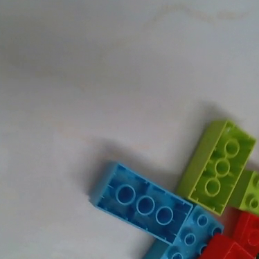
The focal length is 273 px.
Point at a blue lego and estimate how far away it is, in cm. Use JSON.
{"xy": [141, 203], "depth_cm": 18.4}
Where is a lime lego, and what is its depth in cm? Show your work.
Location: (217, 165)
Endpoints: (197, 203), (235, 125)
Size in pixels = √((235 - 197)² + (203 - 125)²) = 87 px
Actual size ≈ 6.3 cm
Depth = focal length · actual size / size in pixels = 273 · 6.3 / 87 = 19.8 cm
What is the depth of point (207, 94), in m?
0.21
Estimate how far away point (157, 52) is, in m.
0.20
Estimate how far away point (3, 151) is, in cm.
16.9
